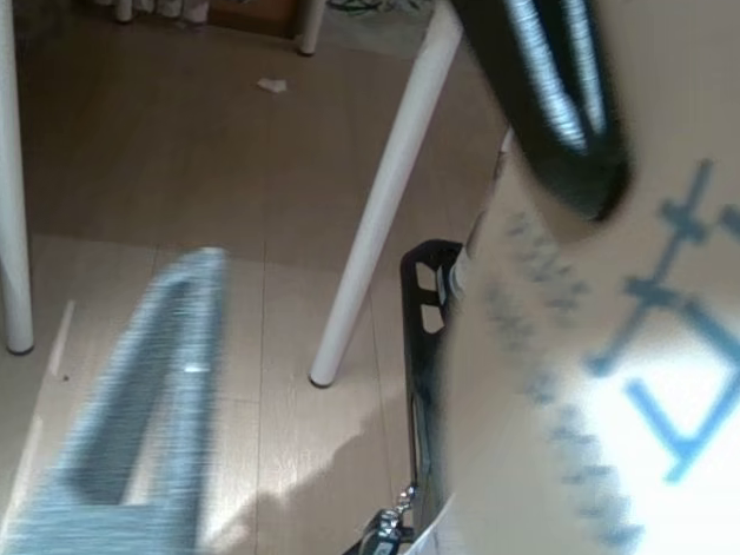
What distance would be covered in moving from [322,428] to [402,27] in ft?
4.596

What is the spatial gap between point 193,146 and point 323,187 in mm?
277

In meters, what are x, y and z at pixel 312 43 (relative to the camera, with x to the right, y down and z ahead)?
(-0.145, -0.578, 1.901)

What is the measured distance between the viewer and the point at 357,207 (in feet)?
5.127

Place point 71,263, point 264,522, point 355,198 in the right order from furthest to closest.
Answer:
point 355,198 > point 71,263 > point 264,522

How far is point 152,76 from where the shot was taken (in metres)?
1.674

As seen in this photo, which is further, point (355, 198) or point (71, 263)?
point (355, 198)

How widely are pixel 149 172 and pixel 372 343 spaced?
54.6cm

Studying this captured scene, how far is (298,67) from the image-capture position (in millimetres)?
1876

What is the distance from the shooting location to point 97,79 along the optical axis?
1.610m

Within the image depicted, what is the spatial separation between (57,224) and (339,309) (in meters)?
0.548

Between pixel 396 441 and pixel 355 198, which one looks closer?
pixel 396 441

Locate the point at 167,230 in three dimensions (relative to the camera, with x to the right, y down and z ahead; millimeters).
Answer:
(-365, -85, 1357)

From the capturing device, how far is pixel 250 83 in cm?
176.3

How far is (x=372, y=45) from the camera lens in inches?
81.34

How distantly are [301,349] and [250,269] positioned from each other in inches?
7.43

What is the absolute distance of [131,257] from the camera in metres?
1.285

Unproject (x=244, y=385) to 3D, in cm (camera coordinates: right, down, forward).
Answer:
(-19.5, 16.7, 117.0)

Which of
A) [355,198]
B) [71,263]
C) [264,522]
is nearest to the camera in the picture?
[264,522]

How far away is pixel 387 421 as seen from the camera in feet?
3.990

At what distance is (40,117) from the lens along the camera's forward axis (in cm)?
147.4

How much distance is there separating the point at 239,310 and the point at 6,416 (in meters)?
0.409
